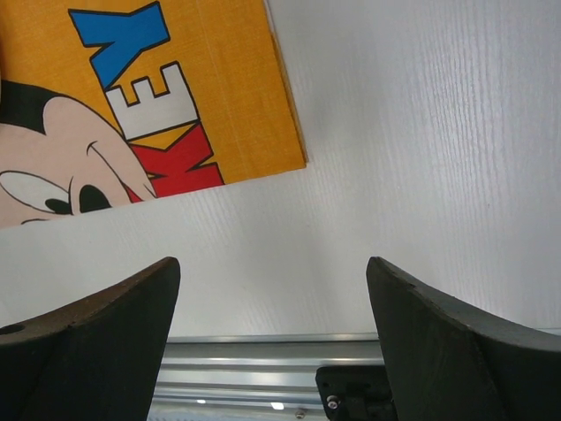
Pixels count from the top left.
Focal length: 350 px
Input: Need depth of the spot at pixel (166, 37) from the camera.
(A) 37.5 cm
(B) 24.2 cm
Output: (B) 24.2 cm
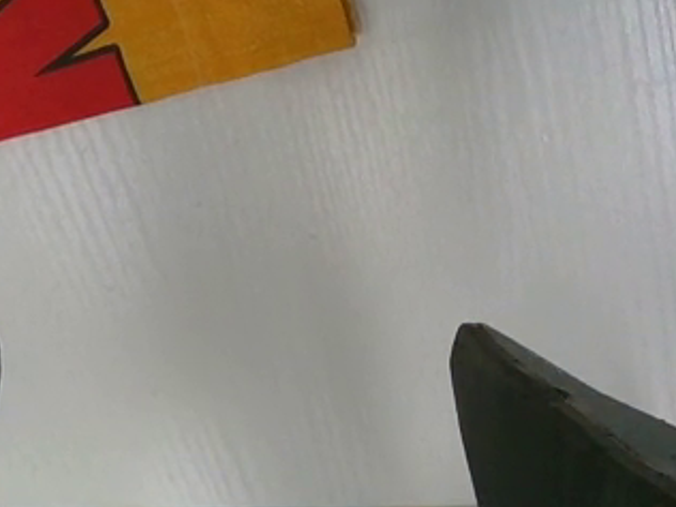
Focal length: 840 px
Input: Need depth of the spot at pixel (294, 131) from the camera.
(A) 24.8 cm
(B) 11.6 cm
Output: (A) 24.8 cm
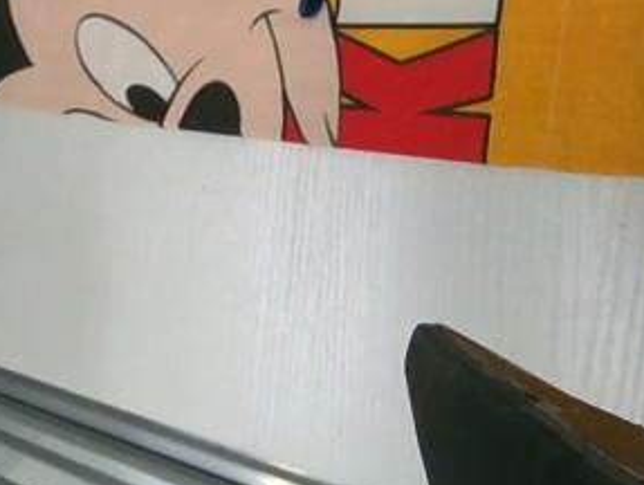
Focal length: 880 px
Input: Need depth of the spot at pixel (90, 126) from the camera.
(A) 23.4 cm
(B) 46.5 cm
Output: (B) 46.5 cm
